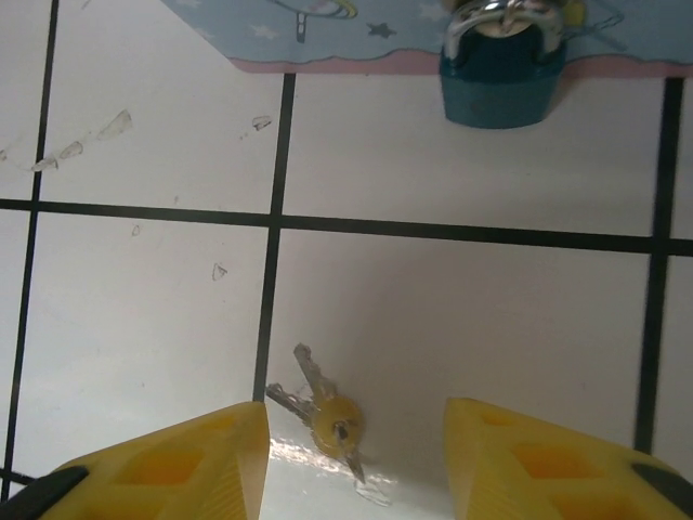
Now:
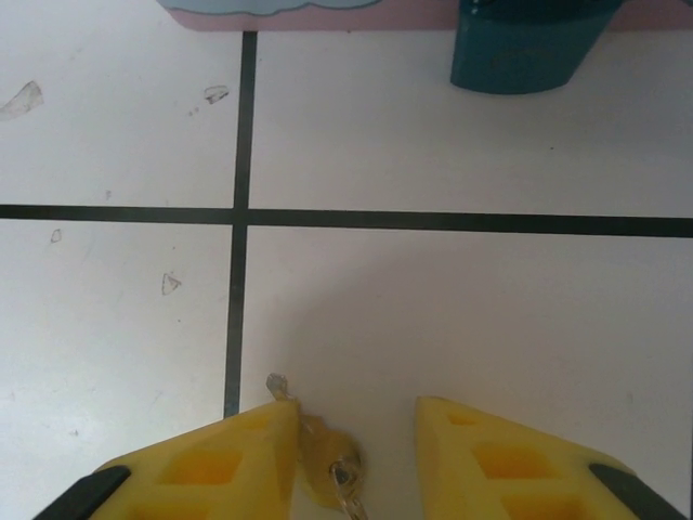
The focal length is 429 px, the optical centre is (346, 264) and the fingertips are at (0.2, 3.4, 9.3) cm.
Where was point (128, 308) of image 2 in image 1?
[186, 289]
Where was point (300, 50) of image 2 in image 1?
[328, 89]
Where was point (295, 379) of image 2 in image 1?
[314, 352]
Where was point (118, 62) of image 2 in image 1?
[188, 96]
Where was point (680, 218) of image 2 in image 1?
[633, 235]
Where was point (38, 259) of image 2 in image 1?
[121, 248]
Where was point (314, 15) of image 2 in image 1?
[338, 64]
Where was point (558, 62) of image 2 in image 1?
[525, 107]
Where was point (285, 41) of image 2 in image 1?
[317, 82]
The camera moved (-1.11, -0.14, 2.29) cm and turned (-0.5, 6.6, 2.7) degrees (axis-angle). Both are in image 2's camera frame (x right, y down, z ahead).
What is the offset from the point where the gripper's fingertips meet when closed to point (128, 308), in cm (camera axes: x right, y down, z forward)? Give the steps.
In image 1: (186, 289)
Lens distortion: small
With the camera's turn undone = (186, 289) rotated by (0.5, -6.6, -2.7) degrees = (128, 296)
Shift in y = 296 - 308 = -12 px
Pixels from centre = 296 - 264 = 32 px
Depth = (focal length * move down - pixels from centre * move ahead) / shift = (429 * (-0.14) - 32 * 2.29) / (-12) = (-60.06 - 73.28) / (-12) = -133.34 / (-12) = 11.1 cm
Right of the camera = (x - centre x) * depth / focal length = (128 - 346) * 11.1 / 429 = -5.6 cm
Down from the camera = (y - centre y) * depth / focal length = (308 - 264) * 11.1 / 429 = 1.1 cm
Offset = (right, down, depth) - fingertips = (-5.6, 1.1, 11.1) - (0.2, 3.4, 9.3) = (-5.8, -2.3, 1.8) cm
If I closed now, would that point be between the fingertips? no
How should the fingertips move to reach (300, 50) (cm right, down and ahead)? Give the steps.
In image 1: (328, 89)
Lens distortion: small
With the camera's turn undone = (328, 89) rotated by (0.5, -6.6, -2.7) degrees = (269, 85)
Shift in y = 85 - 50 = 35 px
Pixels from centre = 85 - 264 = -179 px
Depth = (focal length * move down - pixels from centre * move ahead) / shift = (429 * (-0.14) - (-179) * 2.29) / 35 = (-60.06 - (-409.91)) / 35 = 349.85 / 35 = 10.0 cm
Right of the camera = (x - centre x) * depth / focal length = (300 - 346) * 10.0 / 429 = -1.1 cm
Down from the camera = (y - centre y) * depth / focal length = (50 - 264) * 10.0 / 429 = -5.0 cm
Offset = (right, down, depth) - fingertips = (-1.1, -5.0, 10.0) - (0.2, 3.4, 9.3) = (-1.3, -8.4, 0.7) cm
If I closed now, would that point be between the fingertips? no
